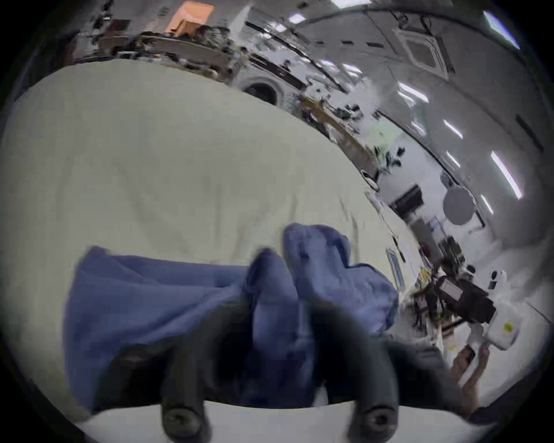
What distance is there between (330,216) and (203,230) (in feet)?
0.841

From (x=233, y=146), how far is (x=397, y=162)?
4.362 m

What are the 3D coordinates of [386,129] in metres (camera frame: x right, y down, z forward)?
(3.458, -2.951, 3.908)

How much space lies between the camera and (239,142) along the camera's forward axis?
28.9 cm

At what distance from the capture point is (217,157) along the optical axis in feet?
0.743

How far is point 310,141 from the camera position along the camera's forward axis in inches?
24.85

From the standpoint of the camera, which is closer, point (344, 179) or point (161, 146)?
point (161, 146)

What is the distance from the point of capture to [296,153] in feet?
1.424

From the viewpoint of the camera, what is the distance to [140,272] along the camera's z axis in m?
0.095

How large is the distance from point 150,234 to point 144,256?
22 mm

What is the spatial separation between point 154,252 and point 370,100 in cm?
771.3

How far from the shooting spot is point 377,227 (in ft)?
1.602

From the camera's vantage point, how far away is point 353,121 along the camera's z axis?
3.600m

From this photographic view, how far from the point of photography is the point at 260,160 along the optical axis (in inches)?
11.61

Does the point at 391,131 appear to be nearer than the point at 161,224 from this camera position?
No

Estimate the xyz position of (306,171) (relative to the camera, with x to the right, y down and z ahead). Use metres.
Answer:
(0.074, -0.128, 0.396)

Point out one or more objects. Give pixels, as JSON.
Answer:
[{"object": "shirt", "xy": [179, 294]}]

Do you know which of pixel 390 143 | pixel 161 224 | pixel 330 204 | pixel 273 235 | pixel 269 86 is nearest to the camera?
pixel 161 224
